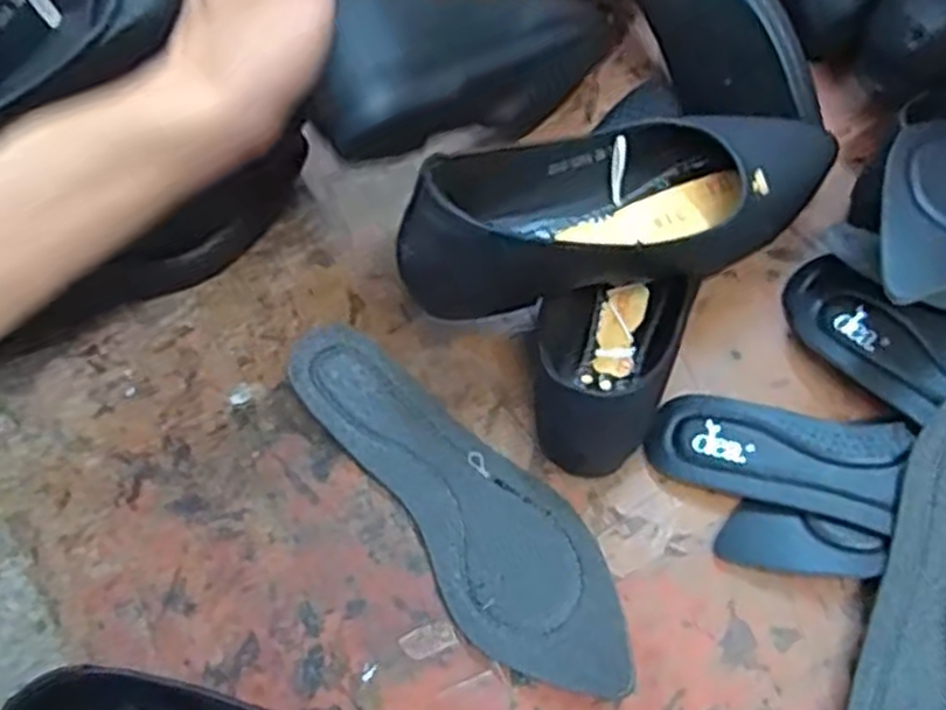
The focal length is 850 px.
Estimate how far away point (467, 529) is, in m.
0.413
